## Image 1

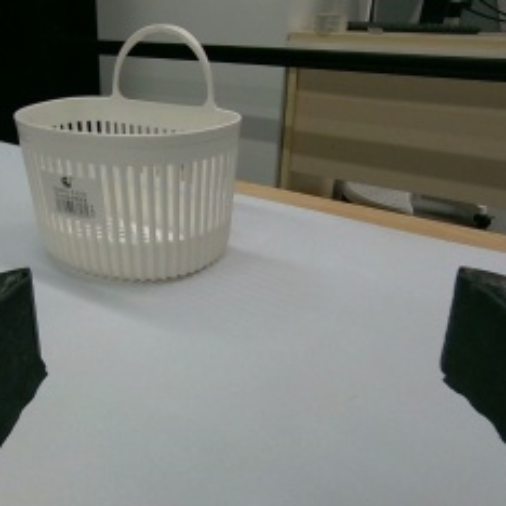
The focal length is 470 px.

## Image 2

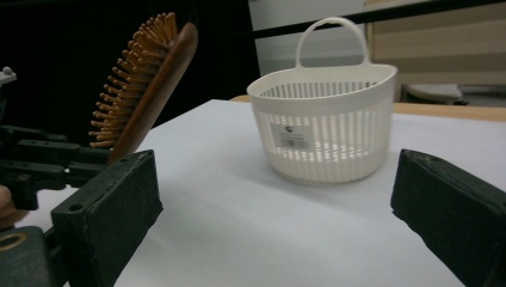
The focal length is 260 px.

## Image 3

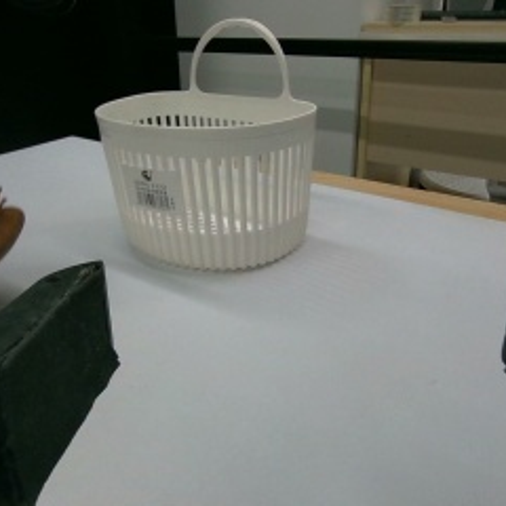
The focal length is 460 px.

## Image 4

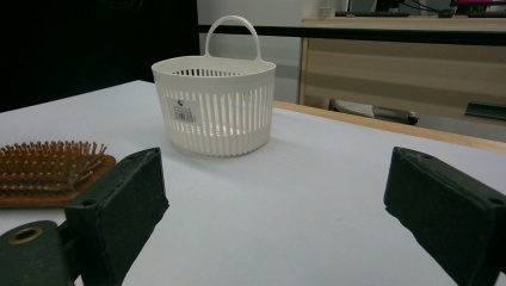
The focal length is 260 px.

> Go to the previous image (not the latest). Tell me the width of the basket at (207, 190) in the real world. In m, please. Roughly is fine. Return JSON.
{"value_m": 0.16}
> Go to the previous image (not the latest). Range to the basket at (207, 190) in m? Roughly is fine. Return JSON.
{"value_m": 0.29}
